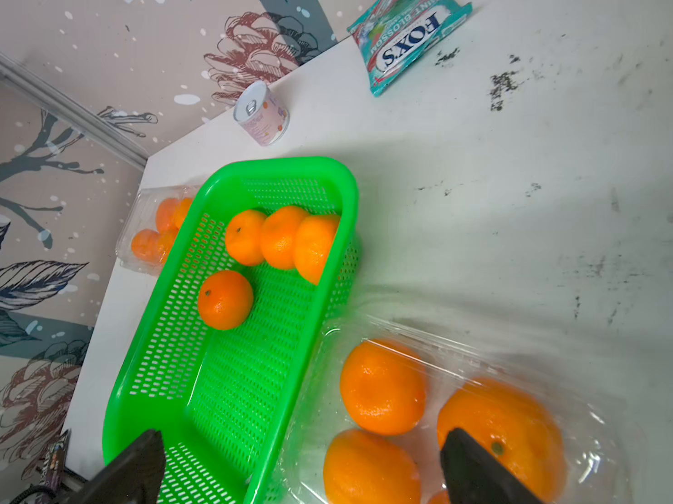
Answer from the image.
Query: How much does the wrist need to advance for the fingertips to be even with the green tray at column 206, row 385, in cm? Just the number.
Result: 25.8
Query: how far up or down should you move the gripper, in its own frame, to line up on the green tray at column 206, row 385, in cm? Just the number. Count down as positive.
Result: 24.5
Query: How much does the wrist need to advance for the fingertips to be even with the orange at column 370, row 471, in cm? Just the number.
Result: 7.5
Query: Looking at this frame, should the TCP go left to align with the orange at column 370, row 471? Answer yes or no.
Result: No.
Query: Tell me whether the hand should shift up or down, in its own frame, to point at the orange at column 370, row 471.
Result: down
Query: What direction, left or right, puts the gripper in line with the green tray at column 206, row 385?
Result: left
